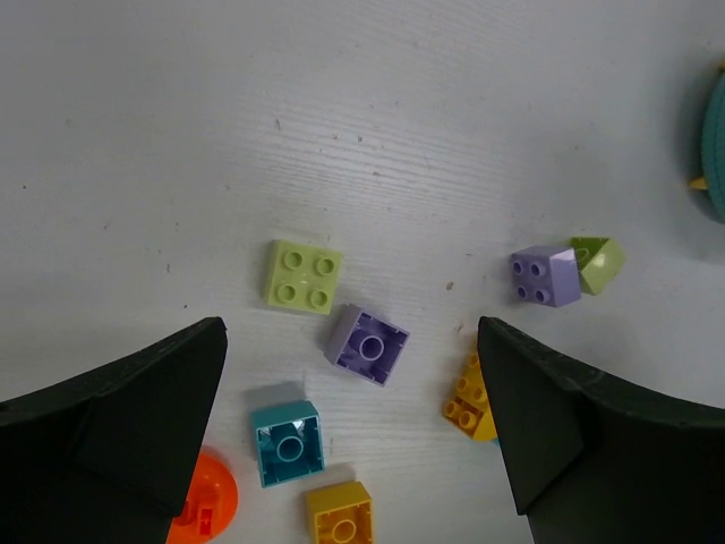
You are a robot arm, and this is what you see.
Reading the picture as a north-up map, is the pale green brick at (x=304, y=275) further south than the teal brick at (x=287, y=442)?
no

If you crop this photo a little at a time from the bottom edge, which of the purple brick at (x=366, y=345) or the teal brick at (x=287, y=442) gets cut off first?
the teal brick

